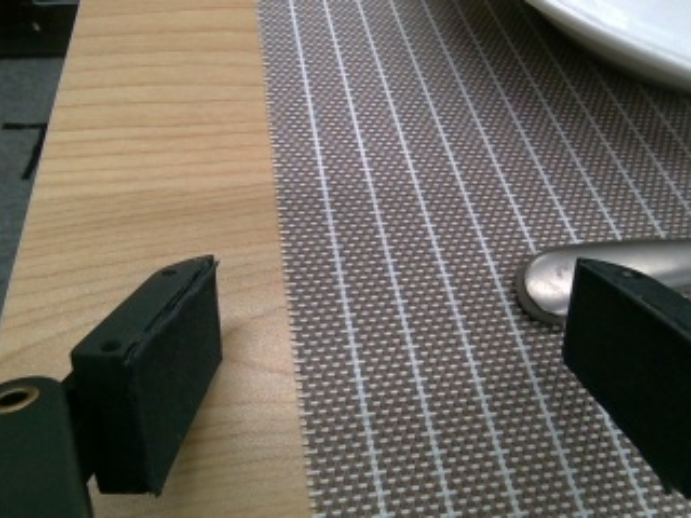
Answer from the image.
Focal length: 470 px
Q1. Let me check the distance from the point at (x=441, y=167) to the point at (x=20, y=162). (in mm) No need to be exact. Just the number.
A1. 1116

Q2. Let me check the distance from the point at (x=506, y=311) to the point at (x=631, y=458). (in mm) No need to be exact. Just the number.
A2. 39

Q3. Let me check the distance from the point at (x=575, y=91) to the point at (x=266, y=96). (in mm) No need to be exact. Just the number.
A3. 102

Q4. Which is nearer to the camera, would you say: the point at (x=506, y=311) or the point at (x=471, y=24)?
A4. point at (x=506, y=311)

